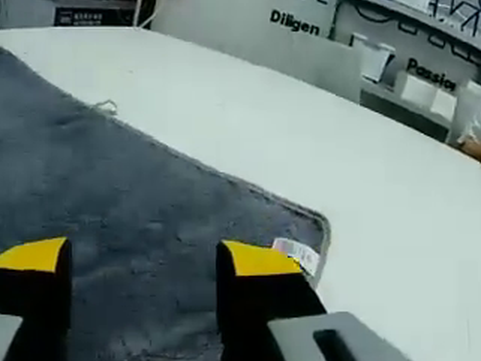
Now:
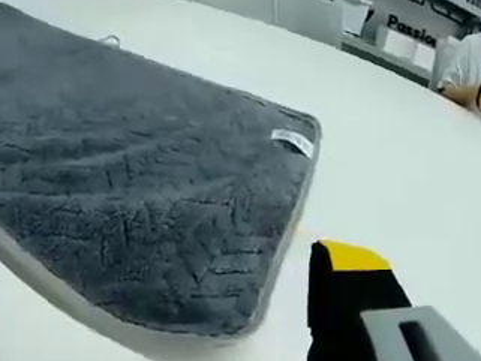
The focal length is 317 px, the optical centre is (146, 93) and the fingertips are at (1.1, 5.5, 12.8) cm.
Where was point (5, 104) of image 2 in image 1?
out of view
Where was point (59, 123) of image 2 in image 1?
[22, 228]
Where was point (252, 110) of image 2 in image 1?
[252, 211]
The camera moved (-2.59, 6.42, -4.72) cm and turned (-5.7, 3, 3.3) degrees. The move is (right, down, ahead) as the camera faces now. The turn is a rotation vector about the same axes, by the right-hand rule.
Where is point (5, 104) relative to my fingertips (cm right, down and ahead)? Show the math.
In image 1: out of view, so can't triangulate
Depth by eye ~ 29.2 cm
Right of the camera ~ -14.0 cm
Down from the camera ~ 1.1 cm
Offset = (right, down, depth) - fingertips = (-14.0, 1.1, 29.2) - (1.1, 5.5, 12.8) = (-15.1, -4.4, 16.4) cm
Would the fingertips close on that exact spot? no
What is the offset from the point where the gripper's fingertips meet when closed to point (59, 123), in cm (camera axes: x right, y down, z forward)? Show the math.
In image 1: (22, 228)
Lens distortion: too large to triangulate
Depth by eye ~ 27.6 cm
Right of the camera ~ -7.8 cm
Down from the camera ~ 2.7 cm
Offset = (right, down, depth) - fingertips = (-7.8, 2.7, 27.6) - (1.1, 5.5, 12.8) = (-8.9, -2.8, 14.8) cm
Would the fingertips close on that exact spot? no
